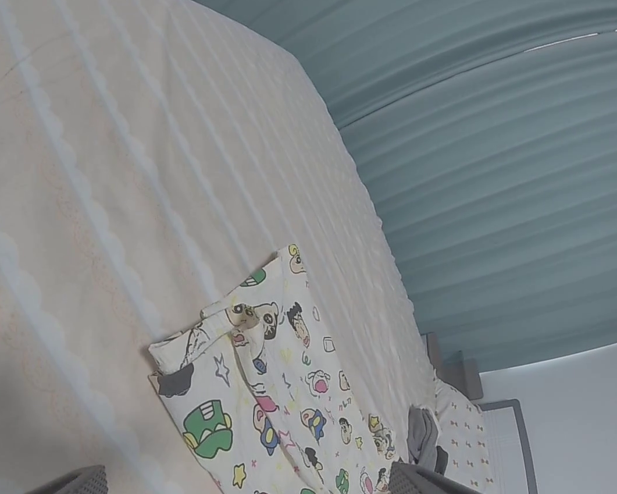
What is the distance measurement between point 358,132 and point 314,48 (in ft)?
1.48

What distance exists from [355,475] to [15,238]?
521 millimetres

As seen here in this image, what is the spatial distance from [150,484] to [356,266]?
26.23 inches

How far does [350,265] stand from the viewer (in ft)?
2.37

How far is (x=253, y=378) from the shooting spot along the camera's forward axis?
0.25m

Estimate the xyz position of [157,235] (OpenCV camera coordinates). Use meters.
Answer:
(-0.130, -0.014, 0.244)

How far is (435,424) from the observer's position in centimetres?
79.7

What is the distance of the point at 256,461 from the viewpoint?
22.5 cm

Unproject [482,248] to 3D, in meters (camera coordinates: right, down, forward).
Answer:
(0.917, -0.028, 1.536)

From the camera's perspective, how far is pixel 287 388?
294mm

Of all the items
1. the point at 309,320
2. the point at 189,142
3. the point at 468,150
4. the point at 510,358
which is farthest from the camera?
the point at 510,358

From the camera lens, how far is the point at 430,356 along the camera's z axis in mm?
1686

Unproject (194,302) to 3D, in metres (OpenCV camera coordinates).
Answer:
(-0.101, 0.047, 0.253)

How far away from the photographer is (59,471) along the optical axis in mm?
97

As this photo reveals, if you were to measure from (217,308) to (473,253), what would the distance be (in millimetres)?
1605

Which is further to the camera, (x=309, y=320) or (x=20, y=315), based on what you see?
(x=309, y=320)

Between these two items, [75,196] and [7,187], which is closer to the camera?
[7,187]

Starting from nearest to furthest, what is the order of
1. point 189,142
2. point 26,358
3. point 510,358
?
point 26,358, point 189,142, point 510,358

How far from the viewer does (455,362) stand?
5.866ft

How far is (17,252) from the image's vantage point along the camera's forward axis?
0.13 m

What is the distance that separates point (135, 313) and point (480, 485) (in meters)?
1.50

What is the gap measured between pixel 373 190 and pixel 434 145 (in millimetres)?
367

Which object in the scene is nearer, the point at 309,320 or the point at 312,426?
the point at 312,426
